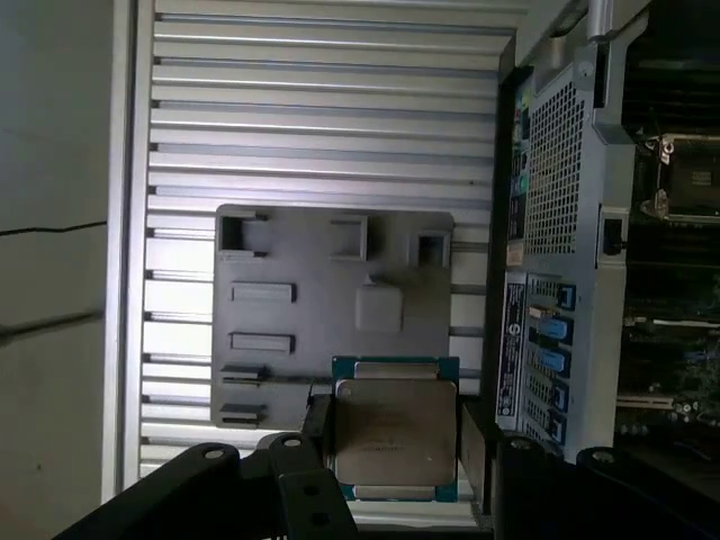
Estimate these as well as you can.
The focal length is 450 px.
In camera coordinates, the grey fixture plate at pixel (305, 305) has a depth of 41.0cm.
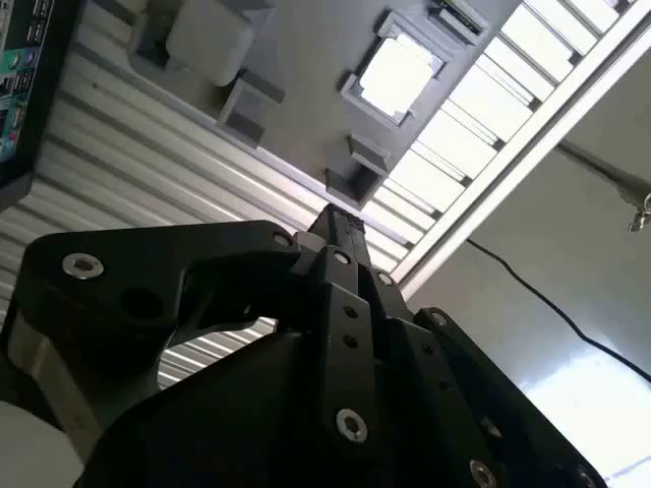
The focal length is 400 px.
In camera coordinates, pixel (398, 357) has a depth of 9.0cm.
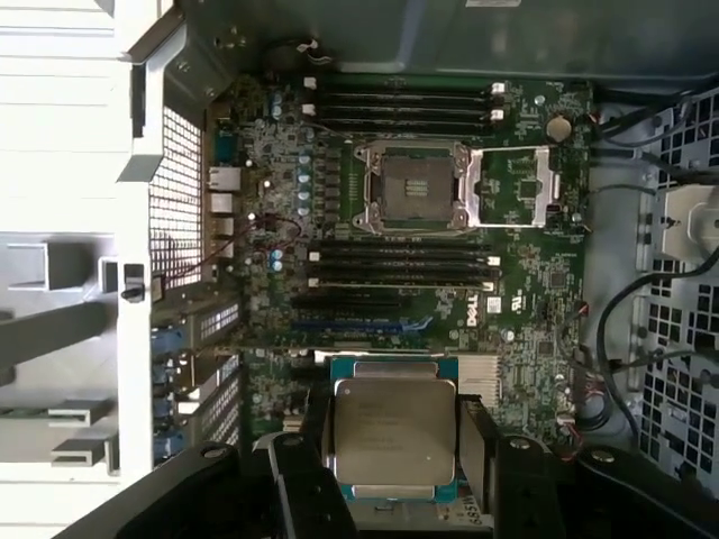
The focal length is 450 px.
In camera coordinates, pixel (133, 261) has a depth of 21.7cm.
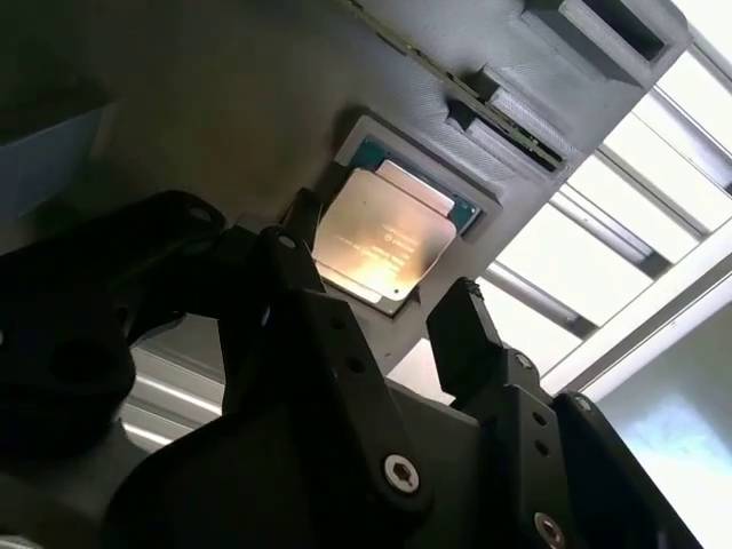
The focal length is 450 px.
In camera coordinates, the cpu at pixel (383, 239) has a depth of 15.5cm.
